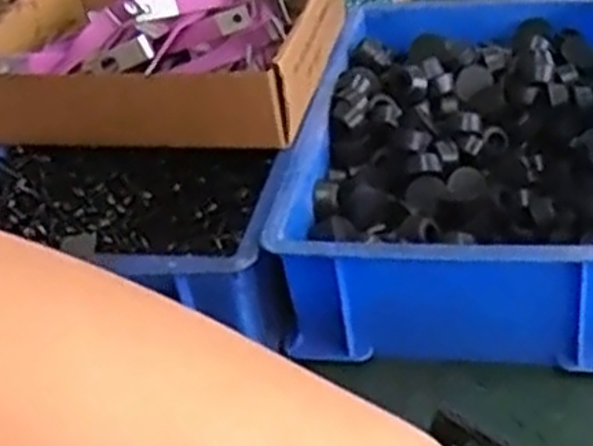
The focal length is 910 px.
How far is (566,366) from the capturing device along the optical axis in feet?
1.551

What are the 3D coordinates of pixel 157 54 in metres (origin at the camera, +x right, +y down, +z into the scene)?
(-0.092, -0.111, 0.601)

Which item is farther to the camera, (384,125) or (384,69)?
(384,69)

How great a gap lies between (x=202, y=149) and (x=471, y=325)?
0.655 ft

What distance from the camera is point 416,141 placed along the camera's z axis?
545 mm

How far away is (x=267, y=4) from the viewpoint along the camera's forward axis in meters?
0.662

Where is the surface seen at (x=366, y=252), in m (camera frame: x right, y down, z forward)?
(0.035, 0.015, 0.453)

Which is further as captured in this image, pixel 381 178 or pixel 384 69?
pixel 384 69

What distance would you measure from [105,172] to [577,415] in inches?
12.96

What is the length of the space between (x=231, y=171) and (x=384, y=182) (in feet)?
0.311

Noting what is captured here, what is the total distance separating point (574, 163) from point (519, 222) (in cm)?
6.4

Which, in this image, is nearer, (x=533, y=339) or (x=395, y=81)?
(x=533, y=339)

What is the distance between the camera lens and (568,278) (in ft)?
1.436

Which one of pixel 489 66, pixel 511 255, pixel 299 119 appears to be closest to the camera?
pixel 511 255

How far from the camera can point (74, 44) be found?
61.0 cm

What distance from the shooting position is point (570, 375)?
48.2 centimetres

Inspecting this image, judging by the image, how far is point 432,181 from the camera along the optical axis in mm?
542

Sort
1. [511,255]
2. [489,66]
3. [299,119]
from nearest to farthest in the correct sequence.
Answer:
[511,255]
[299,119]
[489,66]

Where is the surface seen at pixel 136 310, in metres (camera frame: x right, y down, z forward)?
(-0.029, 0.016, 0.166)

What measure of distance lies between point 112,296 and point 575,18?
56.9 centimetres

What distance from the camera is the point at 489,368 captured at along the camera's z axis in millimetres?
494

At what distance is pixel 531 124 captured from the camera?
576mm

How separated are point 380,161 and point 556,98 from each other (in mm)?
119
